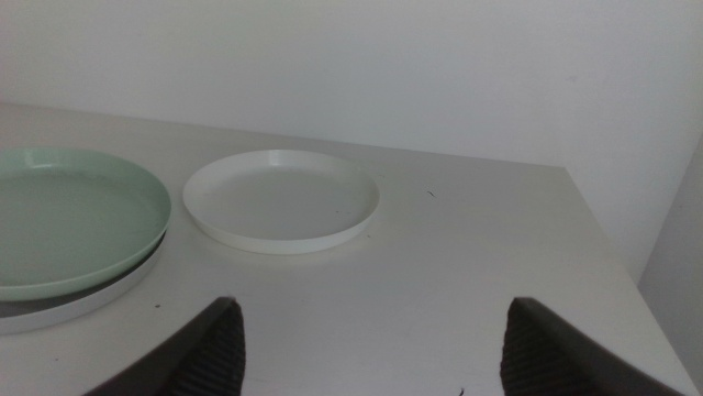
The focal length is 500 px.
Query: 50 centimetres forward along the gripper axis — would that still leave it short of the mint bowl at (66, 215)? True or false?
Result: false
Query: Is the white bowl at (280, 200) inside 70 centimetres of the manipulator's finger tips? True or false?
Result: true
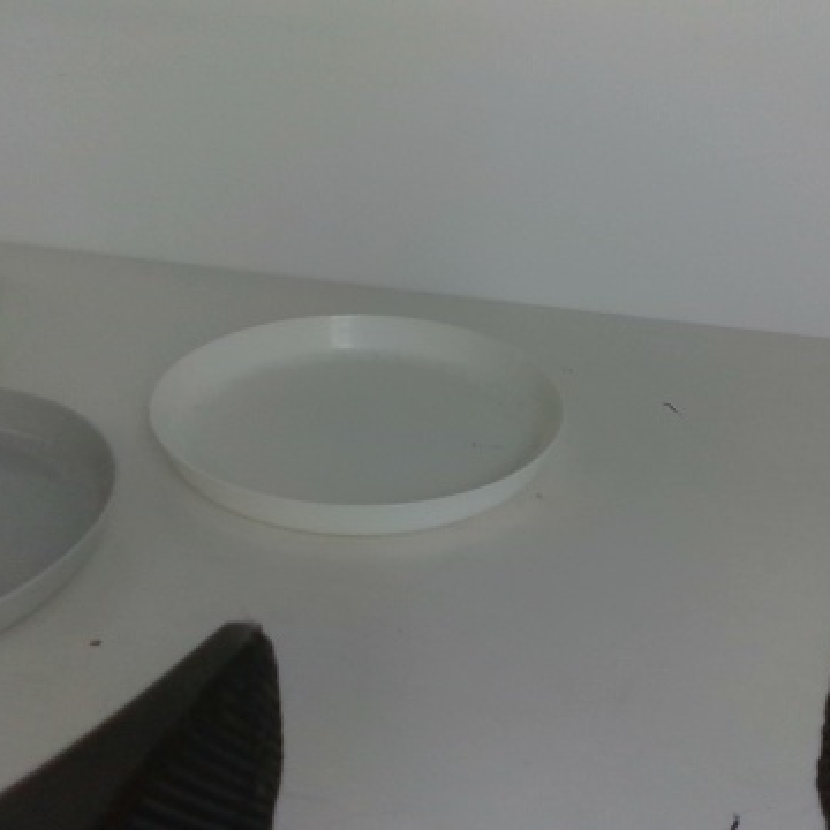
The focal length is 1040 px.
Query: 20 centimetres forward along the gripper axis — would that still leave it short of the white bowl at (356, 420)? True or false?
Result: true
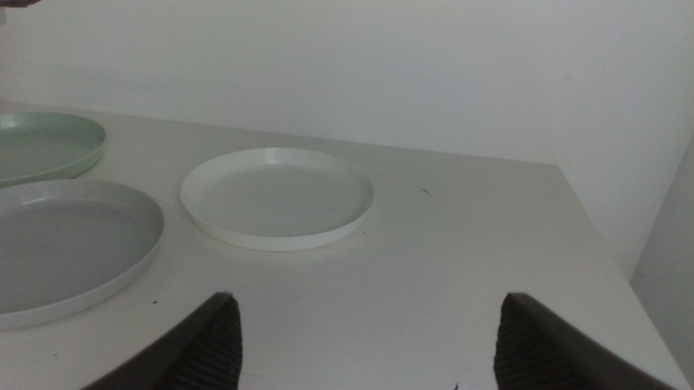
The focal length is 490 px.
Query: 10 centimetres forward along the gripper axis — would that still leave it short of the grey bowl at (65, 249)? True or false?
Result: true
